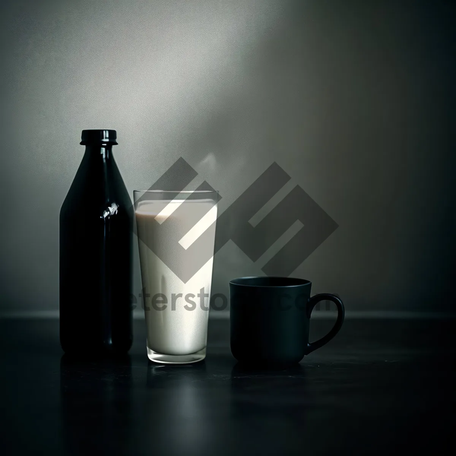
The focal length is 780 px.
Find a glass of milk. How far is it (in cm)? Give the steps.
Pixel: (176, 271)
Opposite edges: (176, 191), (177, 362)
Apparent size = √((177 − 176)² + (362 − 191)²) = 171 px
Real size ≈ 16.2 cm
Depth = focal length × real size ÷ apparent size = 780 × 16.2 ÷ 171 = 73.9 cm
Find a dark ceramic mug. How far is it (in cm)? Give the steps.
Pixel: (275, 319)
Opposite edges: (230, 322), (343, 315)
Apparent size = √((343 − 230)² + (322 − 315)²) = 113 px
Real size ≈ 10.6 cm
Depth = focal length × real size ÷ apparent size = 780 × 10.6 ÷ 113 = 73.2 cm
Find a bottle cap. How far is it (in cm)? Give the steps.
Pixel: (98, 136)
Opposite edges: (80, 136), (116, 136)
Apparent size = 116 − 80 = 36 px
Real size ≈ 3.5 cm
Depth = focal length × real size ÷ apparent size = 780 × 3.5 ÷ 36 = 75.8 cm
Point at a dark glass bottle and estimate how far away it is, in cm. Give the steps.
Pixel: (96, 254)
Opposite edges: (94, 352), (98, 130)
Apparent size = √((98 − 94)² + (352 − 130)²) = 222 px
Real size ≈ 21.7 cm
Depth = focal length × real size ÷ apparent size = 780 × 21.7 ÷ 222 = 76.2 cm
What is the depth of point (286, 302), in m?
0.725
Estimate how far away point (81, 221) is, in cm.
75.6
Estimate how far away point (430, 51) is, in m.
0.936
